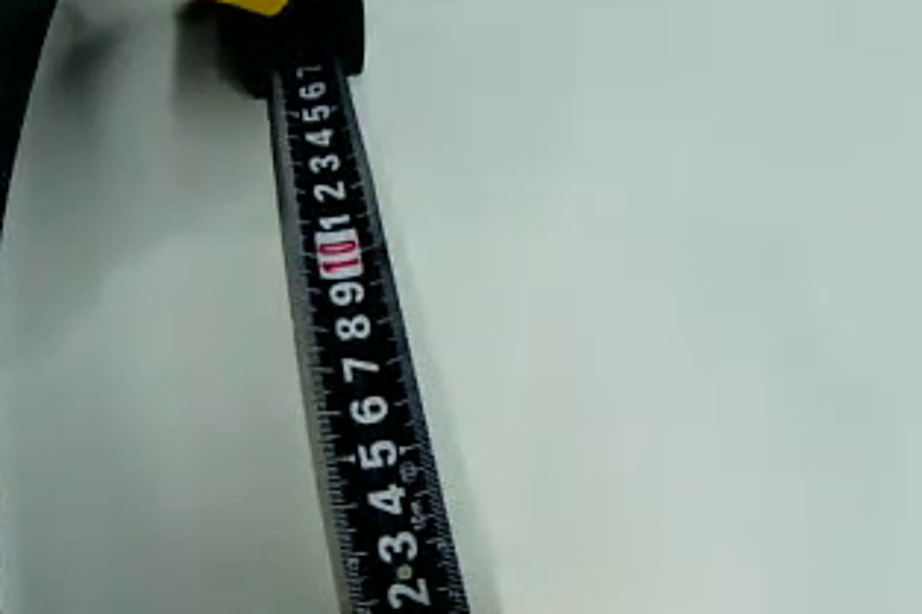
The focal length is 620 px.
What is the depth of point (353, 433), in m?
0.13
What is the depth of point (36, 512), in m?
0.14
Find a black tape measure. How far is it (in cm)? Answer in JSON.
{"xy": [391, 536], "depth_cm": 12.0}
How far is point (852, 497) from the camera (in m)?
0.13
